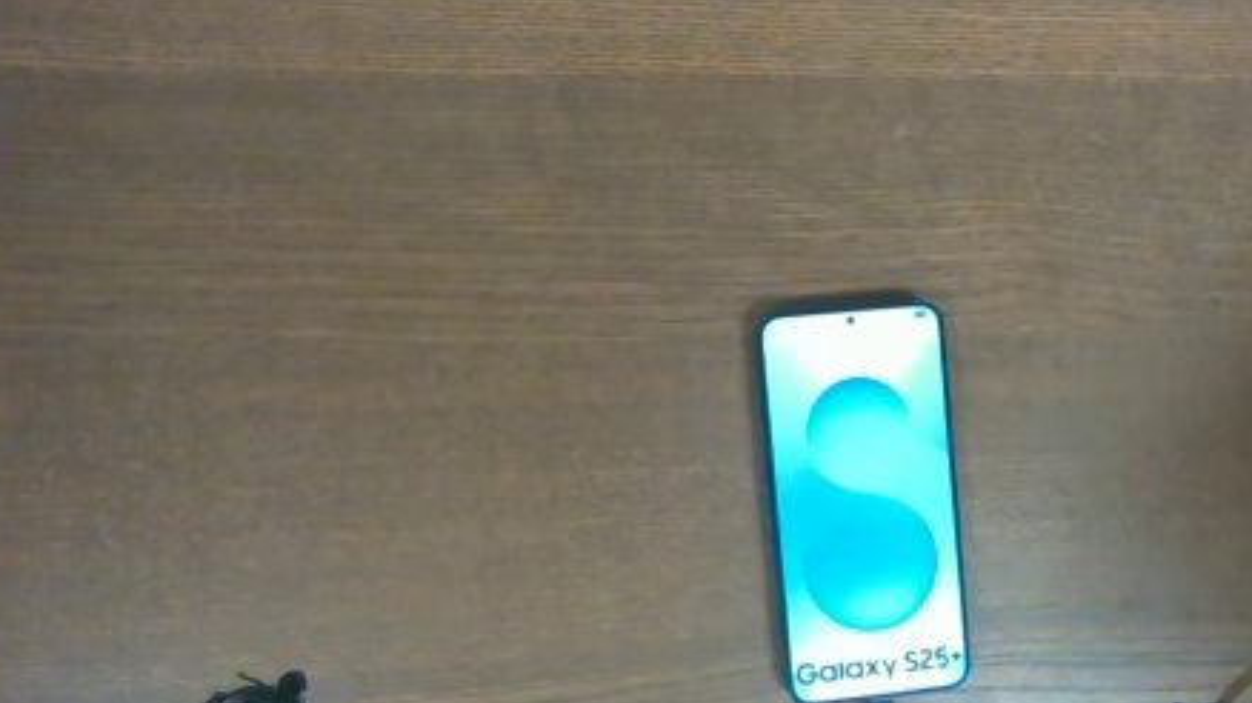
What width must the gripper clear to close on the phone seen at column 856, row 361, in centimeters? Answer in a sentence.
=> The true width of the phone seen at column 856, row 361 is 7.6 centimeters.
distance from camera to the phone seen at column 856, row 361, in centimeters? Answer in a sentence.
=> Seen from the camera, the phone seen at column 856, row 361 lies at a depth of 37.3 centimeters.
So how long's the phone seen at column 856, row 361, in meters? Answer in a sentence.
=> Judging from the image, the phone seen at column 856, row 361 is about 0.158 meters long.
